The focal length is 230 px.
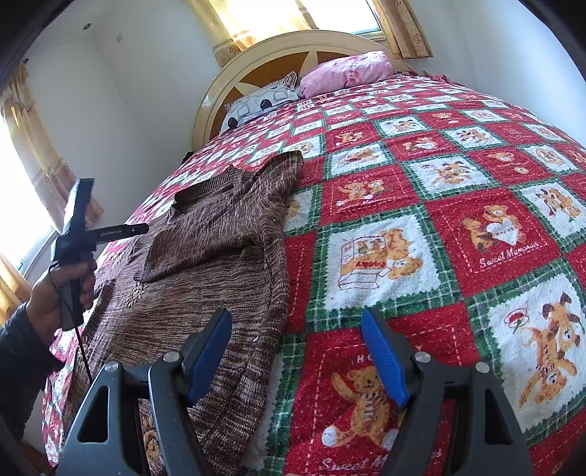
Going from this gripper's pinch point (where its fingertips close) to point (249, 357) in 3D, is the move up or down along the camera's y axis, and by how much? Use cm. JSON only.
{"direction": "down", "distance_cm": 2.1}

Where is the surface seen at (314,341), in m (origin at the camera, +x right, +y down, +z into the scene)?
(0.011, 0.048, 0.111)

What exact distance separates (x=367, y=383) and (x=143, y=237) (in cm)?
48.8

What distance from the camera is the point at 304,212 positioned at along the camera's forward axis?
8.32 inches

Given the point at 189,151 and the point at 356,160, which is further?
the point at 189,151

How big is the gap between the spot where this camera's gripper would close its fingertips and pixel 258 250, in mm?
68

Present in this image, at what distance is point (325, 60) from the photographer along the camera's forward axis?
45.11 inches

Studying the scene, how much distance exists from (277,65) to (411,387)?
71.28 inches

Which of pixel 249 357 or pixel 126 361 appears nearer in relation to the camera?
pixel 249 357

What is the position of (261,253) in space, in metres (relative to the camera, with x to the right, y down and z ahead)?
(-0.025, 0.002, 0.174)

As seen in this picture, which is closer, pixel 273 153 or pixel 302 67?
pixel 273 153

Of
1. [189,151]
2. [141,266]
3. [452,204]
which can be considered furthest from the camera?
[189,151]

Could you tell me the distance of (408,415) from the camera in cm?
4.5

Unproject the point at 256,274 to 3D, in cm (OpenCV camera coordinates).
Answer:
(-2.7, 1.7, 15.9)

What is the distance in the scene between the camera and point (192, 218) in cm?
32.4

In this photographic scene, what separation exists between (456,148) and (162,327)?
1.241ft

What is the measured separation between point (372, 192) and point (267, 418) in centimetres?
19.4

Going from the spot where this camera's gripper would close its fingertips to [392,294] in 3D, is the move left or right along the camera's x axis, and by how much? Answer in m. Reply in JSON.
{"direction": "right", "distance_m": 0.052}

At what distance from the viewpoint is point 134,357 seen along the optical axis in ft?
0.523

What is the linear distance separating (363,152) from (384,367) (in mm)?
280

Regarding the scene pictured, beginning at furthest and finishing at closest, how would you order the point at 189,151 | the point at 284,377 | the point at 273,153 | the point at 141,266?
1. the point at 189,151
2. the point at 273,153
3. the point at 141,266
4. the point at 284,377

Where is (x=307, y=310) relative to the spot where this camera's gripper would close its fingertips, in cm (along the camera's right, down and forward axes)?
(0.7, -0.2, -0.2)

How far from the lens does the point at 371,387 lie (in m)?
0.081

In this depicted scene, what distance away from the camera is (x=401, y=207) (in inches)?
6.36

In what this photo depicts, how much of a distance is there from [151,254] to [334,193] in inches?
11.00

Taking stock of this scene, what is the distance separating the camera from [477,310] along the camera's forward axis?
0.080m

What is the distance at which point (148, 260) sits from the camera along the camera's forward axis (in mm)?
291
